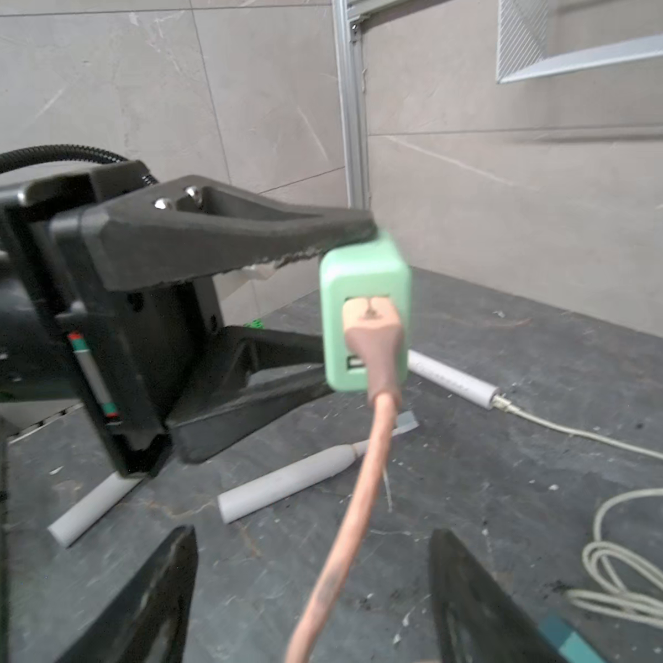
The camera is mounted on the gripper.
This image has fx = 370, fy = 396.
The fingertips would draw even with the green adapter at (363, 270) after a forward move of 3.3 centimeters.
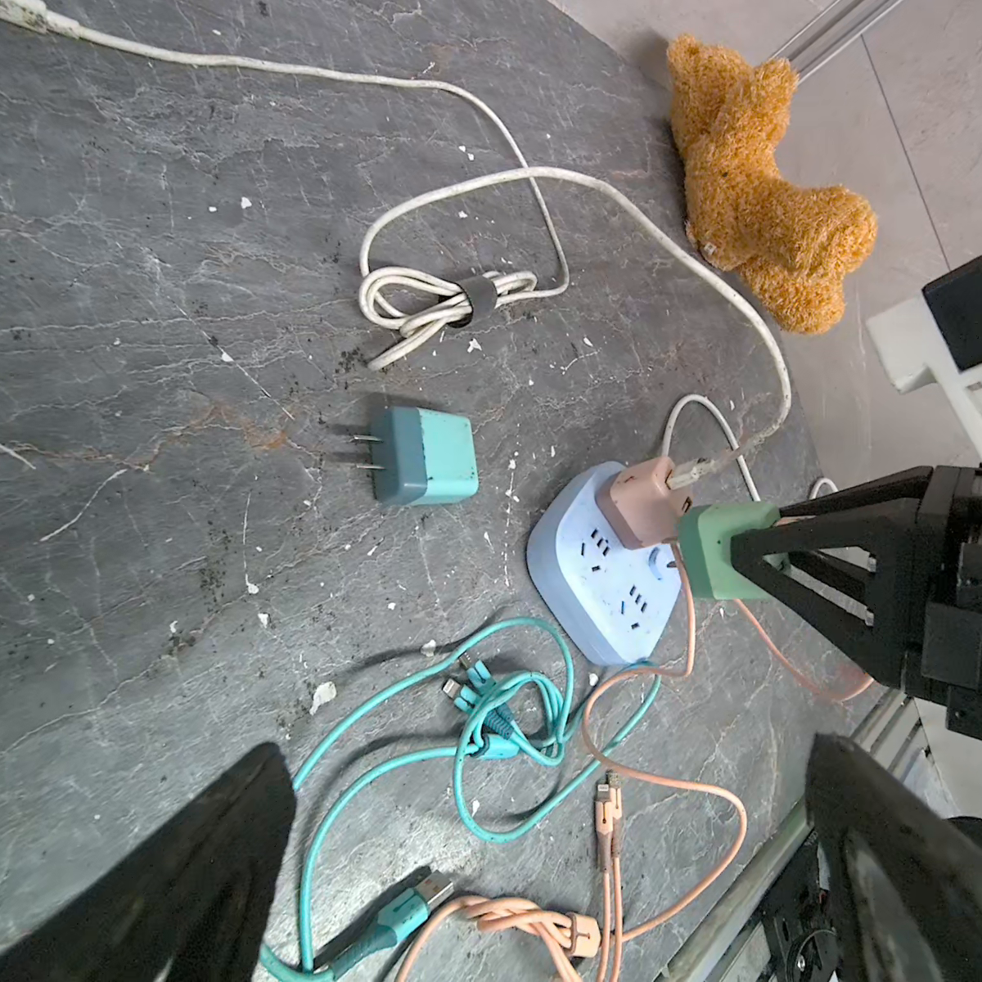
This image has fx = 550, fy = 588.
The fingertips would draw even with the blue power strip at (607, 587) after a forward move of 19.1 centimeters.
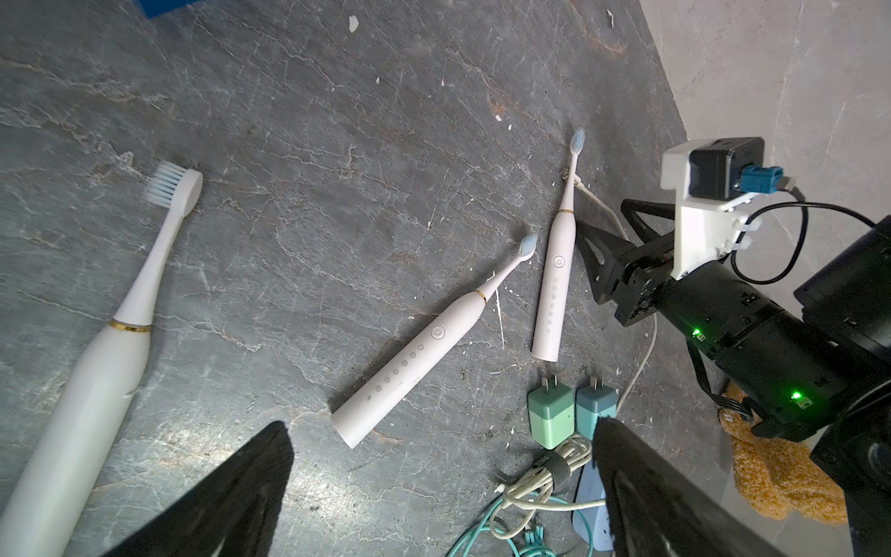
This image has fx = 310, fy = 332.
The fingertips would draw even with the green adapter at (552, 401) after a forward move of 14.6 centimeters.
